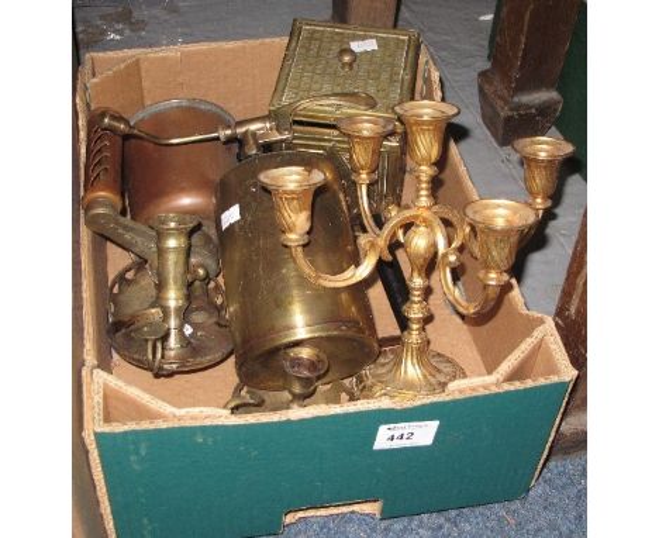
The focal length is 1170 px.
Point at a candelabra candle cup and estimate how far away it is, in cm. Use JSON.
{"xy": [497, 235], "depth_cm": 88.9}
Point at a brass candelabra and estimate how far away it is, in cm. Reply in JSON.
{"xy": [420, 234], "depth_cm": 97.7}
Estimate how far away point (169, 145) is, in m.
1.309
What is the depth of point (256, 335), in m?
1.063
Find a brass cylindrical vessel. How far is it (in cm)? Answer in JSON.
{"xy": [283, 286], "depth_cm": 106.4}
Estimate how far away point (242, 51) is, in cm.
148.0
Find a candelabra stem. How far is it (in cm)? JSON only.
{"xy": [414, 347], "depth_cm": 108.6}
